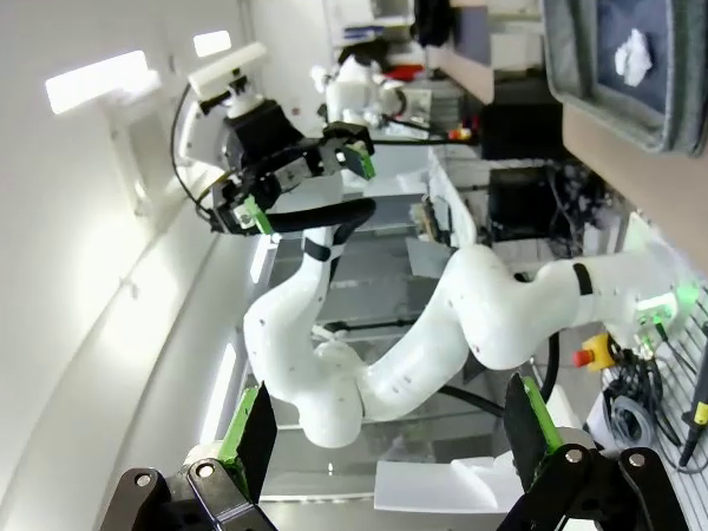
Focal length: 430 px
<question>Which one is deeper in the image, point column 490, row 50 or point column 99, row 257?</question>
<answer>Point column 99, row 257.</answer>
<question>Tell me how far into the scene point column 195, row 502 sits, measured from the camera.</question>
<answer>Roughly 0.1 m.</answer>
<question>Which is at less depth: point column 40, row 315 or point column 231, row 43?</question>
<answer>Point column 40, row 315.</answer>
